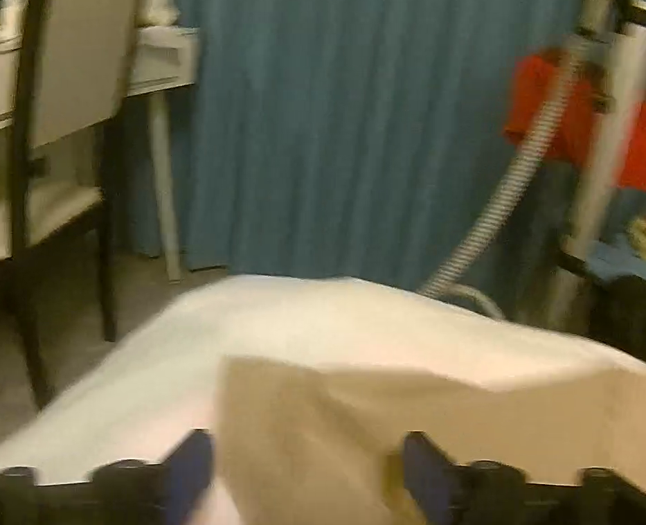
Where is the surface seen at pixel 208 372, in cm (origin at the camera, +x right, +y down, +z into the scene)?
(-6.0, 5.7, 26.2)

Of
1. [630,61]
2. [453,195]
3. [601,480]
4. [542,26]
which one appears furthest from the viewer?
[453,195]

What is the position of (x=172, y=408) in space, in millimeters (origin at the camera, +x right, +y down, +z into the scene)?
(-73, 70, 236)

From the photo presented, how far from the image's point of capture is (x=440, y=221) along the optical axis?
50.51 inches

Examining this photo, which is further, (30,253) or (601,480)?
(30,253)

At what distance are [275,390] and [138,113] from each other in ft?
4.206

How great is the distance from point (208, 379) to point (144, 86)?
3.479ft

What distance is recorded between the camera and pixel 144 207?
144.6 centimetres

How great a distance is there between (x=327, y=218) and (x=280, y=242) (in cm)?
16.0

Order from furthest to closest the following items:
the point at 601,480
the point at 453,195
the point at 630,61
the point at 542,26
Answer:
1. the point at 453,195
2. the point at 542,26
3. the point at 630,61
4. the point at 601,480

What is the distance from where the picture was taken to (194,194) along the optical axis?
143.7cm

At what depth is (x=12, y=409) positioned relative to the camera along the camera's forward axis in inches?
36.75

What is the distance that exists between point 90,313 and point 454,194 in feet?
3.227

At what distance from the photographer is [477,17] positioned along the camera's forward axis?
1.077 m

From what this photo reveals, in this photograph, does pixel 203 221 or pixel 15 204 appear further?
pixel 203 221

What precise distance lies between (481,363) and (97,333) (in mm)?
1124

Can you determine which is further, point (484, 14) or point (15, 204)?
point (484, 14)

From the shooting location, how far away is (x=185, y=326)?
0.318 m

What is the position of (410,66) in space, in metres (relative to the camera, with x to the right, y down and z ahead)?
(0.210, -0.477, 1.177)

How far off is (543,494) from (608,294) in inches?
38.39

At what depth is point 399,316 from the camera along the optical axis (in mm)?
339

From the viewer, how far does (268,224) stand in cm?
144.1

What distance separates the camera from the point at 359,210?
1335 millimetres
